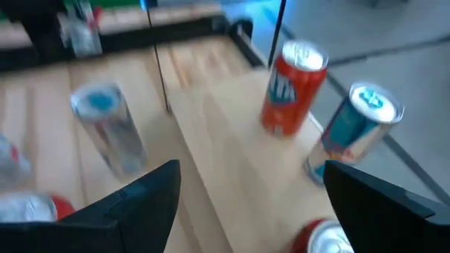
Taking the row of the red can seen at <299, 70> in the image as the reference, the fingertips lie below it.
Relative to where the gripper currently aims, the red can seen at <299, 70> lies 60 mm to the right and 25 mm up.
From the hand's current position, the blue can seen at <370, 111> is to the right.
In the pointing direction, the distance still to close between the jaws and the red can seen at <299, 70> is 181 mm.
